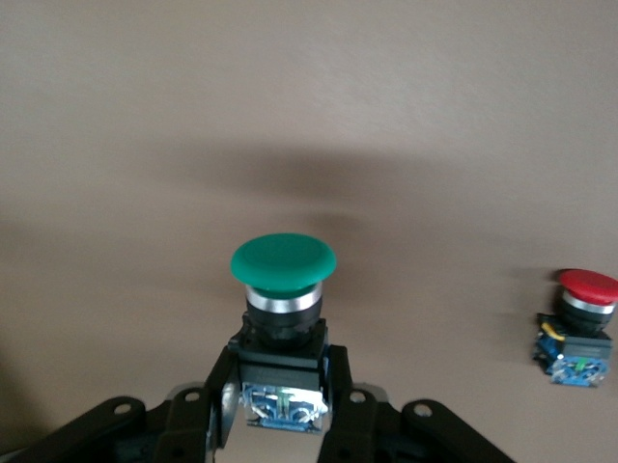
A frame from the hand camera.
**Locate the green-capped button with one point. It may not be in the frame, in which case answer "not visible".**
283,262

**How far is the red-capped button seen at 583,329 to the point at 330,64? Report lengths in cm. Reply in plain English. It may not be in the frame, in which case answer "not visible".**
A string stretched from the red-capped button seen at 583,329 to the point at 330,64 would measure 24.8 centimeters.

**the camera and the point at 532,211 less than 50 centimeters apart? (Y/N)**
Y

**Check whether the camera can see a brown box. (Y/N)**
N

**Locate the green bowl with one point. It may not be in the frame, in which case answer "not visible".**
not visible

